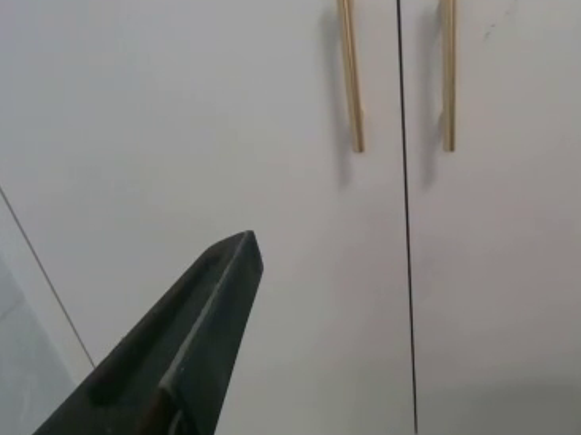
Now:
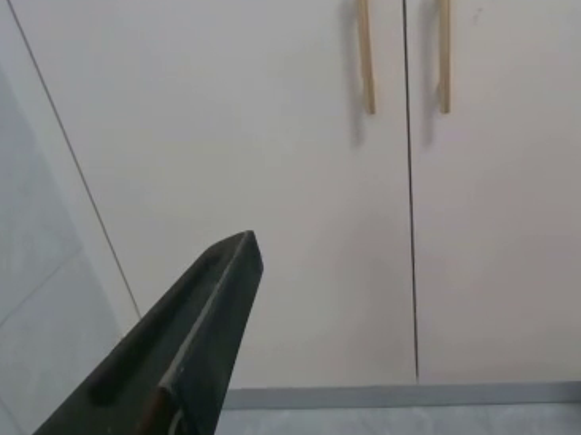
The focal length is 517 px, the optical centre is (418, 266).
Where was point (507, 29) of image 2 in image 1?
[525, 49]
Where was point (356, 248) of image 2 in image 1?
[344, 300]
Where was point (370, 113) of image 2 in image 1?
[358, 151]
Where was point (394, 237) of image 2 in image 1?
[389, 288]
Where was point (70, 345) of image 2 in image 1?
[9, 415]
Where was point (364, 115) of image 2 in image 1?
[351, 152]
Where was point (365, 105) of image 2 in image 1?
[353, 142]
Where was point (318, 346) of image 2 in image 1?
[303, 404]
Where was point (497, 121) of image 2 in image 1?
[512, 158]
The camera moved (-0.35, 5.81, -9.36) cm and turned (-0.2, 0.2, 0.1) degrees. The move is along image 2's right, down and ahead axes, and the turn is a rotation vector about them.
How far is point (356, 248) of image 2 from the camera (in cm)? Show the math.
In image 1: (344, 300)
Lens distortion: small
With the camera's turn undone = (344, 300) rotated by (0.2, -0.2, -0.1) degrees = (342, 298)
Disparity in y = 298 - 248 = 50 px
Pixels from centre = 298 - 266 = 32 px
Depth = (focal length · move down - pixels from centre · move ahead) / disparity = (517 · 5.81 - 32 · (-9.36)) / 50 = (3003.77 - (-299.52)) / 50 = 3303.29 / 50 = 66.1 cm
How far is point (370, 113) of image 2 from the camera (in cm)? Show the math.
In image 1: (358, 151)
Lens distortion: small
With the camera's turn undone = (358, 151) rotated by (0.2, -0.2, -0.1) degrees = (356, 149)
Disparity in y = 149 - 113 = 36 px
Pixels from centre = 149 - 266 = -117 px
Depth = (focal length · move down - pixels from centre · move ahead) / disparity = (517 · 5.81 - (-117) · (-9.36)) / 36 = (3003.77 - 1095.12) / 36 = 1908.65 / 36 = 53.0 cm
